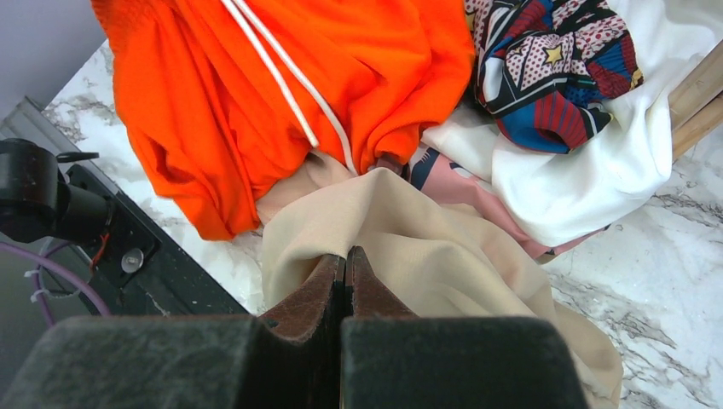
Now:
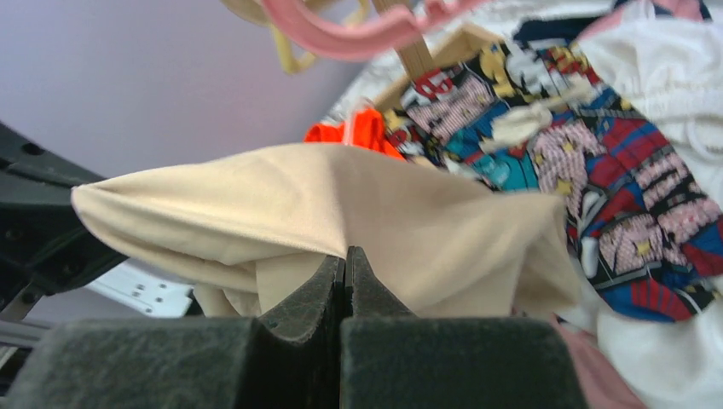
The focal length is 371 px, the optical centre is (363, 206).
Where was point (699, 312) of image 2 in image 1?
[595, 134]
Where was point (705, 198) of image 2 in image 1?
[613, 15]
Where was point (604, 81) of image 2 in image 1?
out of view
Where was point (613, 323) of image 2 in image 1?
[508, 158]
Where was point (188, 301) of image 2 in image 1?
out of view
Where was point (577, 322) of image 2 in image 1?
[470, 166]
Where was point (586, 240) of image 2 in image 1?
[490, 59]
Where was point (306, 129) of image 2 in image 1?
out of view
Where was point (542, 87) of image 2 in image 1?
out of view
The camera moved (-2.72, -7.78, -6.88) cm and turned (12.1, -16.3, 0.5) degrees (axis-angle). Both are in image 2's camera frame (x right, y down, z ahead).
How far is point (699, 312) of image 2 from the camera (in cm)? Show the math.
Match in image 1: (595, 134)
Lens distortion: small
With the camera's turn undone = (595, 134) rotated by (-12.1, 16.3, -0.5) degrees = (771, 202)
Shift in y = 202 − 312 = -110 px
Pixels from centre = 202 − 206 = -4 px
Depth = (focal length × move down − pixels from centre × move ahead) / shift = (371 × (-7.78) − (-4) × (-6.88)) / (-110) = (-2886.38 − 27.52) / (-110) = -2913.9 / (-110) = 26.5 cm
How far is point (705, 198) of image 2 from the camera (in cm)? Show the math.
Match in image 1: (613, 15)
Lens distortion: small
With the camera's turn undone = (613, 15) rotated by (-12.1, 16.3, -0.5) degrees = (768, 66)
Shift in y = 66 − 198 = -132 px
Pixels from centre = 66 − 206 = -140 px
Depth = (focal length × move down − pixels from centre × move ahead) / shift = (371 × (-7.78) − (-140) × (-6.88)) / (-132) = (-2886.38 − 963.2) / (-132) = -3849.58 / (-132) = 29.2 cm
